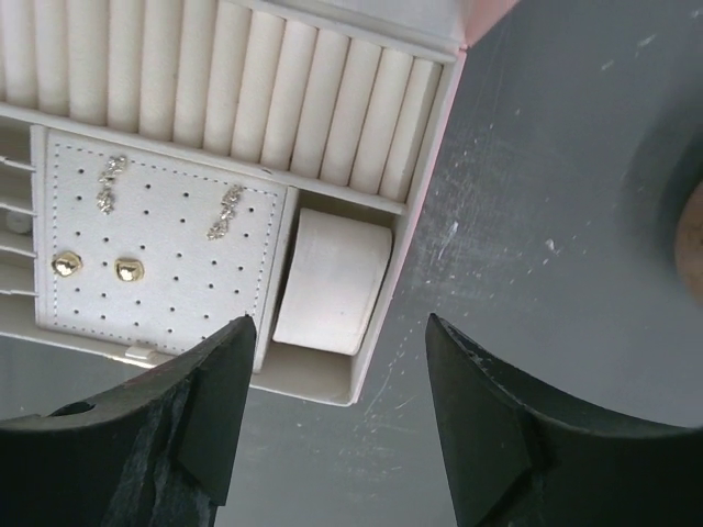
Which one's nearer, the point at x=178, y=167 or the point at x=681, y=320? point at x=178, y=167
Estimate the real-world distance between the point at x=692, y=379 and the point at x=683, y=422. Report lengths in cm. Round it. 4
Please report the distance between the lens and the point at x=683, y=422. Report lengths in cm. Round it. 33
Let me know the depth of the point at x=572, y=328. Report lengths in cm. Round it. 30
For this image, determine the depth of the point at x=134, y=159. Report lengths in cm. Round it. 18
